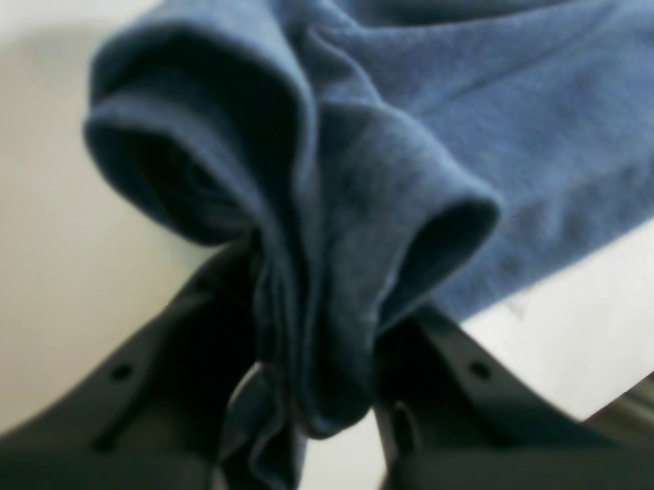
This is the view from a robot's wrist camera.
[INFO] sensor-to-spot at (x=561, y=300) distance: 21.4 cm
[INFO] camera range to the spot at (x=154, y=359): 6.2 cm
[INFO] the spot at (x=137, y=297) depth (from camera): 12.2 cm
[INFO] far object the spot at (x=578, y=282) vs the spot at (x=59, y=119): The spot at (x=578, y=282)
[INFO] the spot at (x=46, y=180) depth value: 10.5 cm
